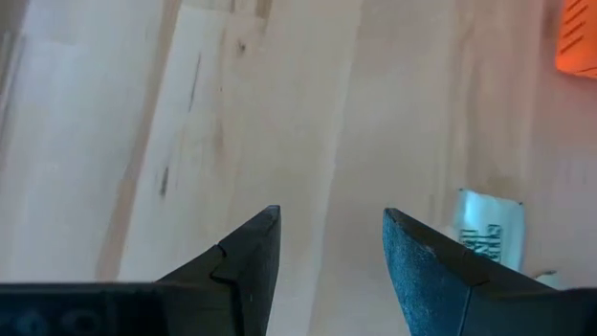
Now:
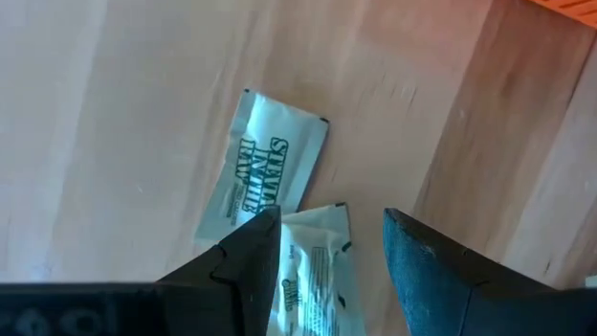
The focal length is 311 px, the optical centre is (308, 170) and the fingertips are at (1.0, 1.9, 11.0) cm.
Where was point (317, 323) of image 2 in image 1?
out of view
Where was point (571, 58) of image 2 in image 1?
out of view
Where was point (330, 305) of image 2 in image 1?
out of view
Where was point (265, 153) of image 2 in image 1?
[486, 238]
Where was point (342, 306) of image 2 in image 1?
out of view
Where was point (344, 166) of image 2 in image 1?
[546, 239]
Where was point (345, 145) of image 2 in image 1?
[542, 222]
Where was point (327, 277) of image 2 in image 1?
out of view
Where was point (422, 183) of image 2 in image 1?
out of view
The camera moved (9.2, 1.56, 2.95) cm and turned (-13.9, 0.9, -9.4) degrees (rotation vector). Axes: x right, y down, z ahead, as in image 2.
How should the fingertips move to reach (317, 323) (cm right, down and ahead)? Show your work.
In image 1: out of view, so can't triangulate
Estimated depth ≈ 12.1 cm
Right of the camera = (x - centre x) × depth / focal length = (317 - 308) × 12.1 / 311 = 0.4 cm
Down from the camera = (y - centre y) × depth / focal length = (323 - 170) × 12.1 / 311 = 6.0 cm
Offset = (right, down, depth) - fingertips = (0.4, 6.0, 12.1) - (1.0, 1.9, 11.0) = (-0.6, 4.1, 1.1) cm
Is that point where the fingertips would close? no
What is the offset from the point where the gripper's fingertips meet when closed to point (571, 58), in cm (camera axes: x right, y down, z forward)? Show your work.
In image 1: out of view, so can't triangulate
Estimated depth ≈ 11.9 cm
Right of the camera = (x - centre x) × depth / focal length = (571 - 308) × 11.9 / 311 = 10.1 cm
Down from the camera = (y - centre y) × depth / focal length = (58 - 170) × 11.9 / 311 = -4.3 cm
Offset = (right, down, depth) - fingertips = (10.1, -4.3, 11.9) - (1.0, 1.9, 11.0) = (9.1, -6.2, 0.9) cm
Is that point where the fingertips would close? no
